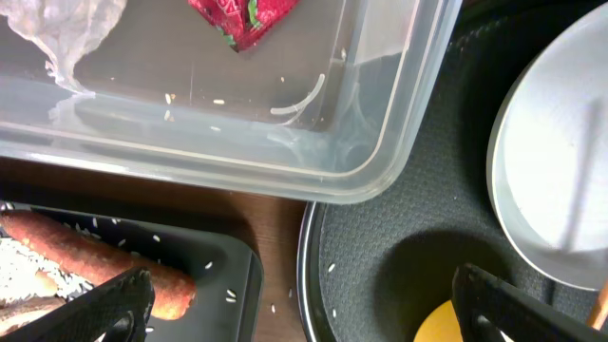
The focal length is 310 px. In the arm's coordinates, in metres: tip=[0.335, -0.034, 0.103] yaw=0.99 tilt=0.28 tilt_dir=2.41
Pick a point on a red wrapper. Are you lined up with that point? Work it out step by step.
Red wrapper: pixel (243, 18)
Spot straight below the gripper: (296, 193)
Offset right in the picture ≈ -0.029 m
Offset up in the picture ≈ 0.101 m
Picture right, in the arm's axes = (cos(yaw), sin(yaw)) = (cos(0.99), sin(0.99)) = (0.549, 0.836)
Picture up, in the arm's axes = (-sin(yaw), cos(yaw)) = (-0.836, 0.549)
Move = offset right * picture right + offset up * picture up = -0.029 * (0.549, 0.836) + 0.101 * (-0.836, 0.549) = (-0.100, 0.031) m
Target = tip + move = (0.335, -0.034) + (-0.100, 0.031) = (0.235, -0.003) m
Distance to move = sqrt((-0.100)^2 + 0.031^2) = 0.105 m
Lined up (within 0.02 m)? 0.105 >= 0.02, so no
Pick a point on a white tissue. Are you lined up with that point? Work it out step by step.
White tissue: pixel (66, 25)
Spot straight below the gripper: (296, 193)
Offset right in the picture ≈ -0.120 m
Offset up in the picture ≈ 0.095 m
Picture right, in the arm's axes = (cos(yaw), sin(yaw)) = (cos(0.99), sin(0.99)) = (0.549, 0.836)
Picture up, in the arm's axes = (-sin(yaw), cos(yaw)) = (-0.836, 0.549)
Move = offset right * picture right + offset up * picture up = -0.120 * (0.549, 0.836) + 0.095 * (-0.836, 0.549) = (-0.145, -0.048) m
Target = tip + move = (0.335, -0.034) + (-0.145, -0.048) = (0.190, -0.082) m
Distance to move = sqrt((-0.145)^2 + (-0.048)^2) = 0.153 m
Lined up (within 0.02 m)? 0.153 >= 0.02, so no
